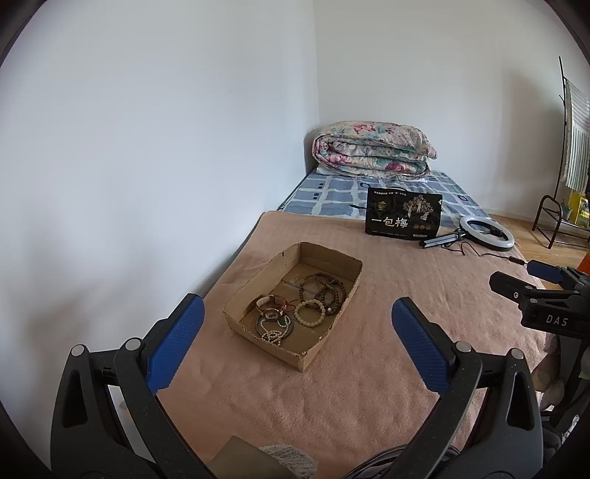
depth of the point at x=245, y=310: 16.4 inches
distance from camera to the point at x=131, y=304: 11.6 inches
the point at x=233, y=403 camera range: 10.4 inches
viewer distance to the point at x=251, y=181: 27.3 inches
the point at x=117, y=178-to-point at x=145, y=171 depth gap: 2.1 inches
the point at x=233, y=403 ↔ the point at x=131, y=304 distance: 9.0 inches
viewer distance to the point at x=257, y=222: 29.8 inches
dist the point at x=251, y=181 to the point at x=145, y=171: 15.9 inches
